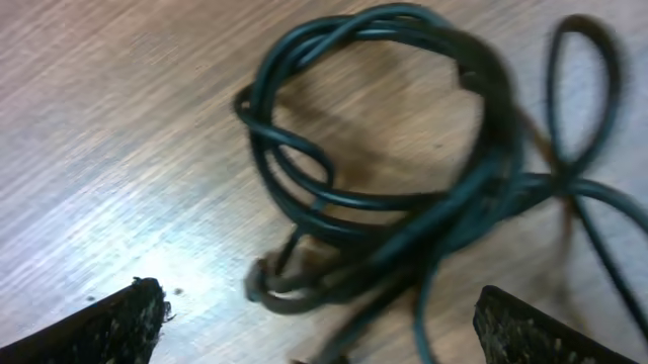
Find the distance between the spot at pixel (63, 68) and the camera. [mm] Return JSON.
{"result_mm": 176}
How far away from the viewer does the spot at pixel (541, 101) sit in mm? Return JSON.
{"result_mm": 165}
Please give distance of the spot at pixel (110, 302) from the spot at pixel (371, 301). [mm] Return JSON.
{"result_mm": 121}
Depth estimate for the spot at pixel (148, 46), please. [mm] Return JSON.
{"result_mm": 174}
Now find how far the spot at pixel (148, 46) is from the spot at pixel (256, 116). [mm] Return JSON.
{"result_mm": 83}
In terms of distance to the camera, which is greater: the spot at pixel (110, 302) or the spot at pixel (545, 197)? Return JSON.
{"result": "spot at pixel (545, 197)"}
